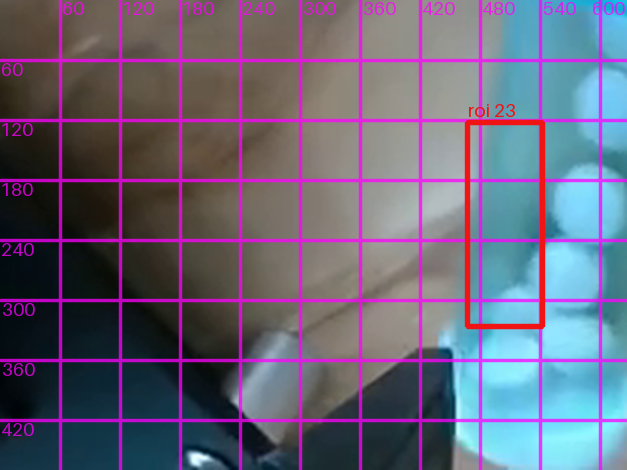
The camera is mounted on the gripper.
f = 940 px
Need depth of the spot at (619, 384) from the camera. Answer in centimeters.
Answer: 12.4
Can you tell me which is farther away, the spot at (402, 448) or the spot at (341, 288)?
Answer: spot at (341, 288)
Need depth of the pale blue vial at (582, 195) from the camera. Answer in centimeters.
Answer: 11.2
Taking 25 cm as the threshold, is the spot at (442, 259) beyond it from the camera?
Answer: No
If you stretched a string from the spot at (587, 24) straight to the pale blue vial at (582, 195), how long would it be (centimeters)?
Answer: 2.2
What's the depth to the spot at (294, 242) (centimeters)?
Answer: 15.1
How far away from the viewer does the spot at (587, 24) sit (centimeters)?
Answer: 10.1
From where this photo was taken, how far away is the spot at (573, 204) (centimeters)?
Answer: 11.4
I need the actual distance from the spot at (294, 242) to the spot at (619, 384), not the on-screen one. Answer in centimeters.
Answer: 5.5
